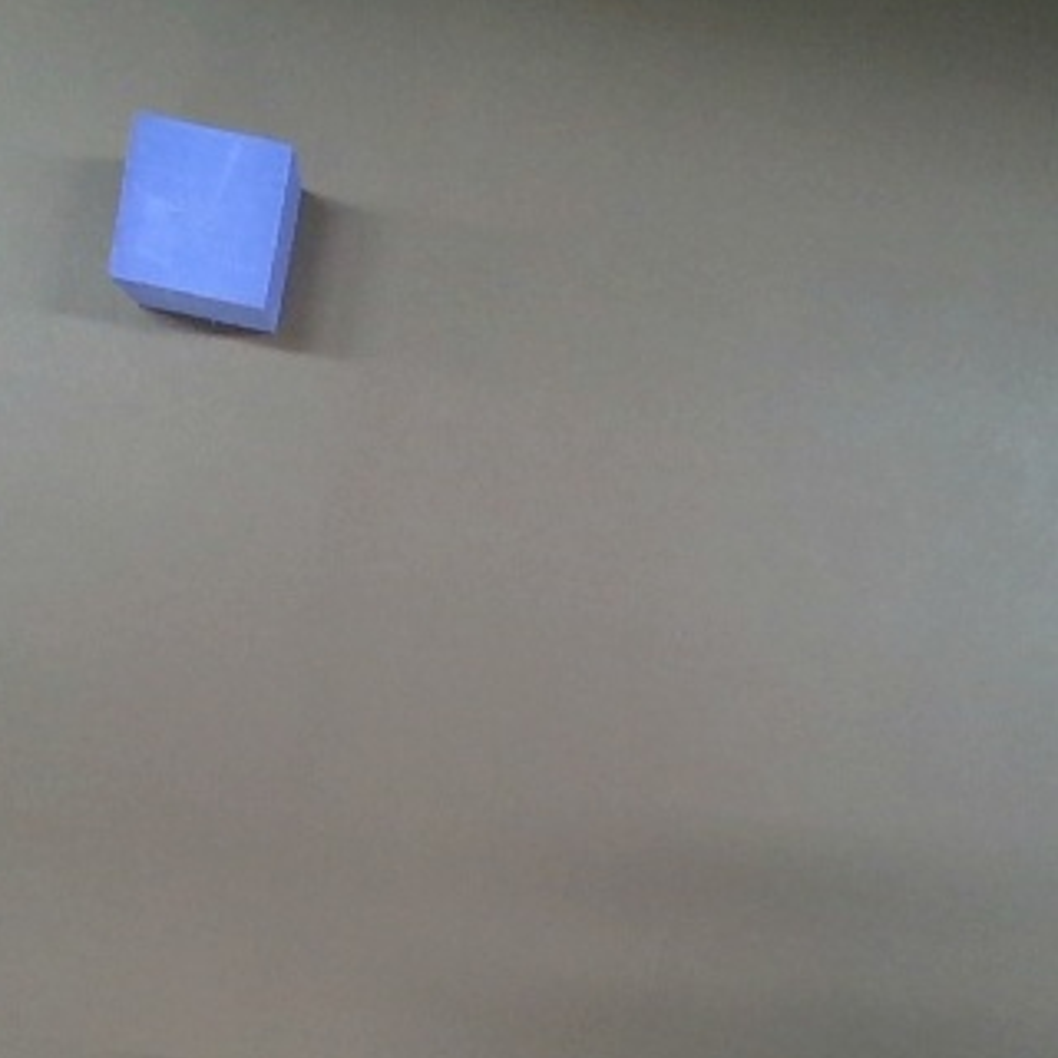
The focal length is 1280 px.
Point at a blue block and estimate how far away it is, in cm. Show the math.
Location: (213, 196)
Edge pixels: (121, 208), (291, 237)
Apparent span = √((291 - 121)² + (237 - 208)²) = 172 px
True span ≈ 6.3 cm
Distance from the camera = focal length · true span / apparent span = 1280 · 6.3 / 172 = 46.9 cm
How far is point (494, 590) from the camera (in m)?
0.551
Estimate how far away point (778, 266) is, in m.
0.534
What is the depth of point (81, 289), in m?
0.530
